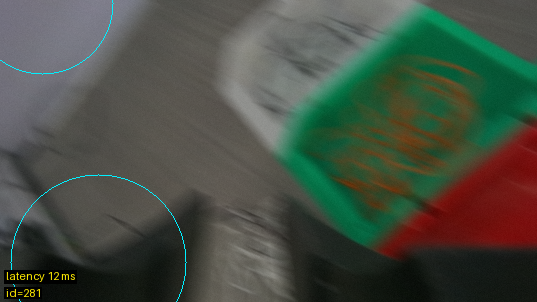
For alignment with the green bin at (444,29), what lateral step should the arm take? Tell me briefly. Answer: That's 16.2 cm to the right.
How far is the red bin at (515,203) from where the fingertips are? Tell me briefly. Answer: Around 25.0 cm, I'd say.
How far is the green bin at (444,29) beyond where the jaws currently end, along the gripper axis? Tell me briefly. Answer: 15.9 cm ahead.
